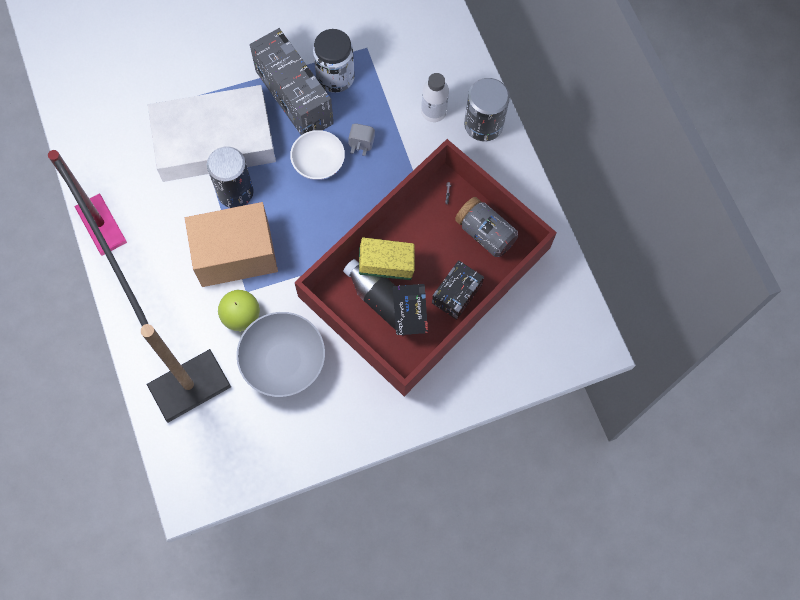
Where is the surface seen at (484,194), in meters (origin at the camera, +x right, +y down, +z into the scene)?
(0.154, -0.192, 1.841)

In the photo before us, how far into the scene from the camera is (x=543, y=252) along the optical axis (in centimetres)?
179.2

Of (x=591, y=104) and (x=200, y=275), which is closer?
(x=200, y=275)

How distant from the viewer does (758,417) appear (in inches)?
106.07

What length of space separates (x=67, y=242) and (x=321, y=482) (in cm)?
147.5

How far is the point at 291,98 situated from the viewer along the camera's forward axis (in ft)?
5.923

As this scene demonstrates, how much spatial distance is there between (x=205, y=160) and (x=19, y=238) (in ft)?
4.110

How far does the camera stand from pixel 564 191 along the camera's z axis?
231.8 centimetres

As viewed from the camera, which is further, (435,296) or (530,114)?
(530,114)

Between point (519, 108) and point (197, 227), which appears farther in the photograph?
point (519, 108)

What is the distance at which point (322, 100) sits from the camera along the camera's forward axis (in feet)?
5.921

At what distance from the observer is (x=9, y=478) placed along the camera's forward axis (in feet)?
8.587

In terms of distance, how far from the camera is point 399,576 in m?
2.551

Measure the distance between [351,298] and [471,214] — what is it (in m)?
0.257

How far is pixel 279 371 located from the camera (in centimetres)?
173.7

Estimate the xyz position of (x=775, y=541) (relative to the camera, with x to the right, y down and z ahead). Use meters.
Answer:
(0.962, 0.618, 2.590)

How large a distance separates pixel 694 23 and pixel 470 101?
158.6 centimetres
